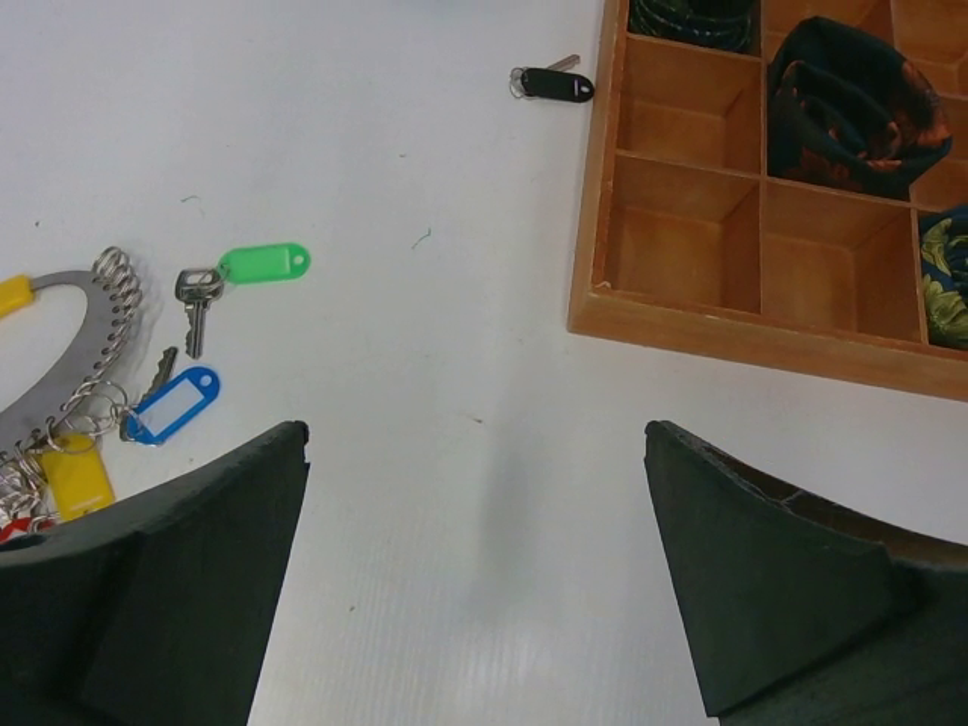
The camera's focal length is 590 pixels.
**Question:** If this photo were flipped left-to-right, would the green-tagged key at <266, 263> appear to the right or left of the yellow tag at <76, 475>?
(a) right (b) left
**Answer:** (b)

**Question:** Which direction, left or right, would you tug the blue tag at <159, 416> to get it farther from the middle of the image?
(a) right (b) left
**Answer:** (b)

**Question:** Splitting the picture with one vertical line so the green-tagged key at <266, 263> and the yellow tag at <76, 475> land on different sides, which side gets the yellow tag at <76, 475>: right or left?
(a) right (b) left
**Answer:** (b)

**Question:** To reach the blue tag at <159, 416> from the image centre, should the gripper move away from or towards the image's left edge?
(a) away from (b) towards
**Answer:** (b)

